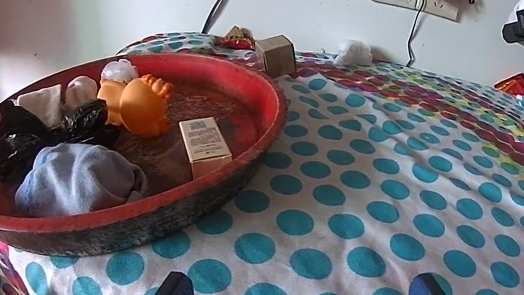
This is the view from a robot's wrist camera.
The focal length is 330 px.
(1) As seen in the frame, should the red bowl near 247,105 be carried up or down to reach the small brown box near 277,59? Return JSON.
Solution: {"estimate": "up"}
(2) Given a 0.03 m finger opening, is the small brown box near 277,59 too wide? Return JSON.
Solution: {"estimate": true}
